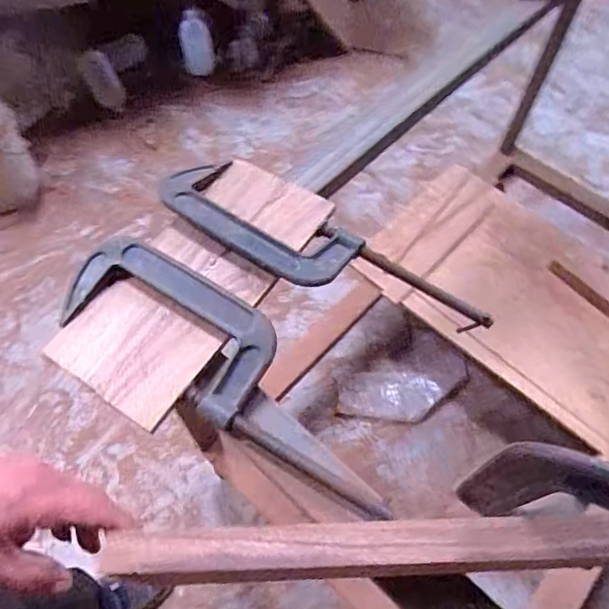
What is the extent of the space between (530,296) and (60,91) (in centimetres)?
162.1

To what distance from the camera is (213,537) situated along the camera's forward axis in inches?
13.16

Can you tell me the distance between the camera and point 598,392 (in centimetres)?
106.3

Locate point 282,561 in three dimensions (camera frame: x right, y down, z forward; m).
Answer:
(-0.014, 0.163, 0.325)

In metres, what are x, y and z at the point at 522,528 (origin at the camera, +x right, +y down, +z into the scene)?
(0.138, 0.141, 0.324)

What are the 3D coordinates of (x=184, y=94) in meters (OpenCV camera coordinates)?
(-0.411, -0.717, 1.749)

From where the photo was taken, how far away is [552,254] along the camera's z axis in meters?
1.256

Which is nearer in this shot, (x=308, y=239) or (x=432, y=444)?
(x=308, y=239)

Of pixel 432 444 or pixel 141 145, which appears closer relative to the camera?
pixel 432 444

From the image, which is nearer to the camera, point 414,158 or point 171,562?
point 171,562

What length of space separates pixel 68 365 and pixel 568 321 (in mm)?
1082

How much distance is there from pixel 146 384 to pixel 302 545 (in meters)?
0.240

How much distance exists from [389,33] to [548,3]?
177.4 centimetres

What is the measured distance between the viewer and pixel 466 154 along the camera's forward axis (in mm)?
1735

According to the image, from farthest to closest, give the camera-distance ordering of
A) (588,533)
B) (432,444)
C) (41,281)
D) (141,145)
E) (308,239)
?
(141,145)
(41,281)
(432,444)
(308,239)
(588,533)

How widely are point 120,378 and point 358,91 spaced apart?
1.547m

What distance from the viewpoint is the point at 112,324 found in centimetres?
52.9

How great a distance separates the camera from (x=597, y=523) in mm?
325

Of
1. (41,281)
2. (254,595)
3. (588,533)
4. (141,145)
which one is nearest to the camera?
(588,533)

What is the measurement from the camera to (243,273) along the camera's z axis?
22.40 inches

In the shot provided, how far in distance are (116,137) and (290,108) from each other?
0.586 m

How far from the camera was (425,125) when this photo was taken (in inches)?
68.19

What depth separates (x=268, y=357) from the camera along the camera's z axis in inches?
20.00
